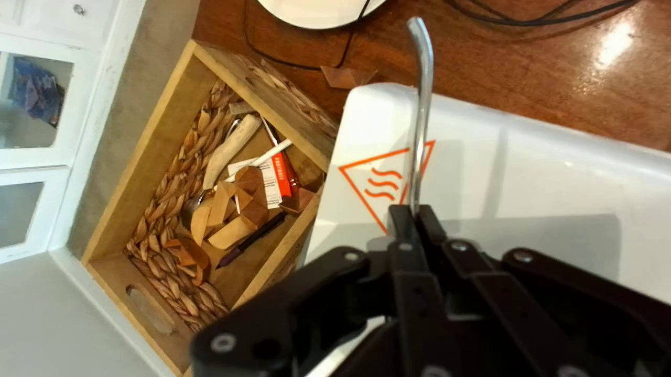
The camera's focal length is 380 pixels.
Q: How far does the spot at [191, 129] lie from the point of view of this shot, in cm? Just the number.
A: 41.7
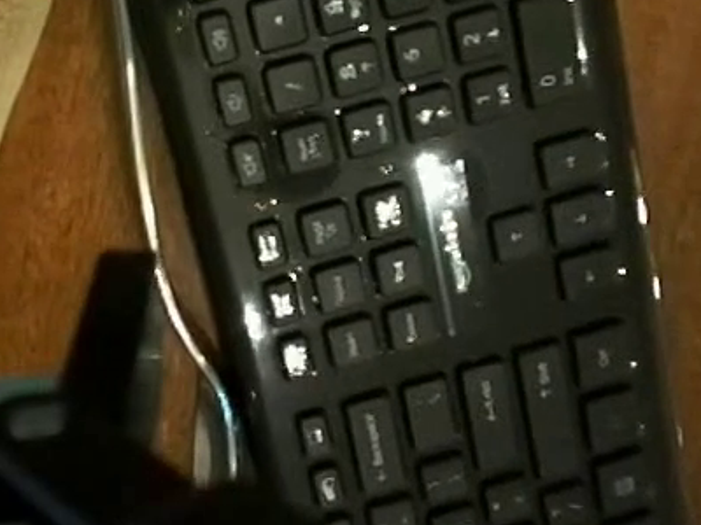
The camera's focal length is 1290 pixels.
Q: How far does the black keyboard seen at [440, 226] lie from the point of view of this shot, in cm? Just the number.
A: 39.2
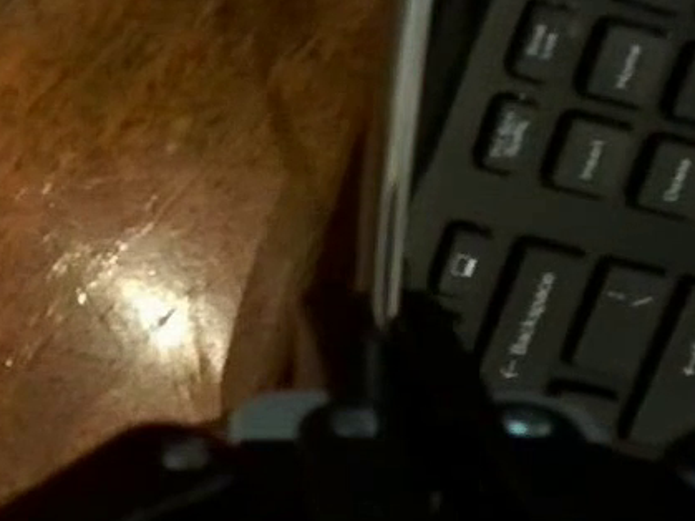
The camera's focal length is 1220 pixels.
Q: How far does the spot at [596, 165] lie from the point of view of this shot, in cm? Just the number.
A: 25.5
